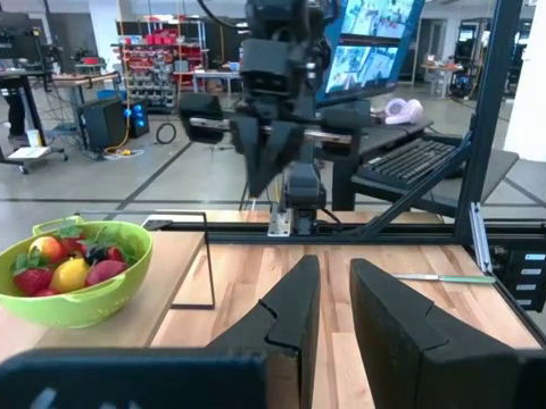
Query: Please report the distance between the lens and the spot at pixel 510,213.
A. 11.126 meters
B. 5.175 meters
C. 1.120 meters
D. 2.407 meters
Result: D.
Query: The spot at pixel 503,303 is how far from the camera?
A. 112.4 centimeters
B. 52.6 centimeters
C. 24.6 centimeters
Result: B.
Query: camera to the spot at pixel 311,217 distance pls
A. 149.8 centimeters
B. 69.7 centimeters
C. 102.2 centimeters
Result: B.
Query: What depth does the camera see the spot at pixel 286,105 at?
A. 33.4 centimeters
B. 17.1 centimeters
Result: A.
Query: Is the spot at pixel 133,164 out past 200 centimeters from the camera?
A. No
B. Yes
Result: B.
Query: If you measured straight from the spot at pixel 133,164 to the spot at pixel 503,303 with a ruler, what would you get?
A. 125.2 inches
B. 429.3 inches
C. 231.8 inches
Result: A.
